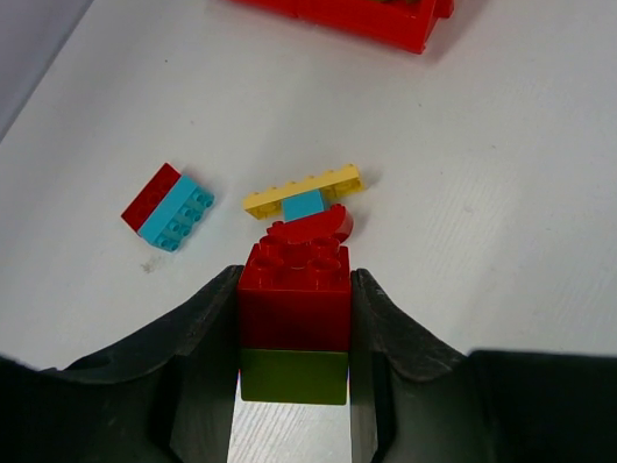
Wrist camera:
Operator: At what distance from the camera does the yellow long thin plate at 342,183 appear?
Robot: 0.353 m
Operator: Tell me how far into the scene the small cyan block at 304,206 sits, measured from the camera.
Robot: 0.346 m
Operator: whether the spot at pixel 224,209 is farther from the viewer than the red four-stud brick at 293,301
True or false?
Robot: true
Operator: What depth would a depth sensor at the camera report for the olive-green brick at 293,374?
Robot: 0.132 m
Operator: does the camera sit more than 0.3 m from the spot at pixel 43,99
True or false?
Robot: true
